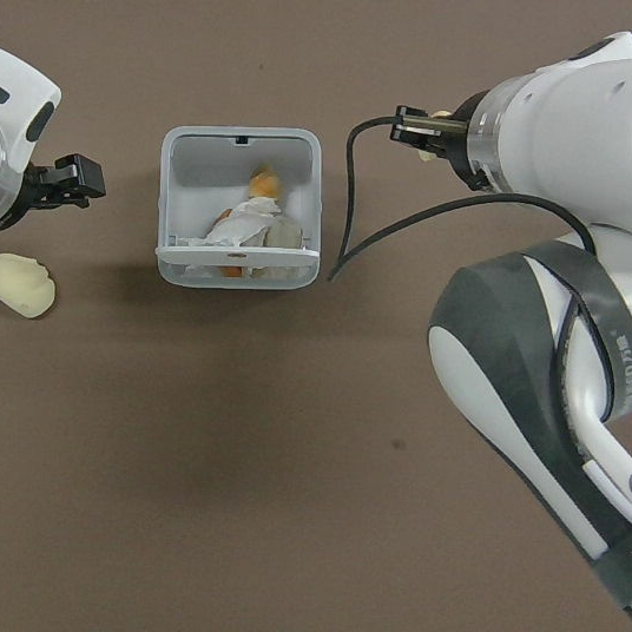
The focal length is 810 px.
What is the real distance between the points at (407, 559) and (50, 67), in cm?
65.1
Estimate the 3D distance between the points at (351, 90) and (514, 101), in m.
0.436
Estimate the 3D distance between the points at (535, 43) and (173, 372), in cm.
54.5
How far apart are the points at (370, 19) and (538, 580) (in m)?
0.627
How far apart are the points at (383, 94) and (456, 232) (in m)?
0.172
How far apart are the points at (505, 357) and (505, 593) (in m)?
0.553
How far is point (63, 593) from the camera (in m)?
0.822
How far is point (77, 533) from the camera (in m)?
0.830
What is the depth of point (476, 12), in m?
0.922
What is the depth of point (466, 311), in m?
0.411
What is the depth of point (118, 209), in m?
0.882
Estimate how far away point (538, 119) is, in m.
0.437
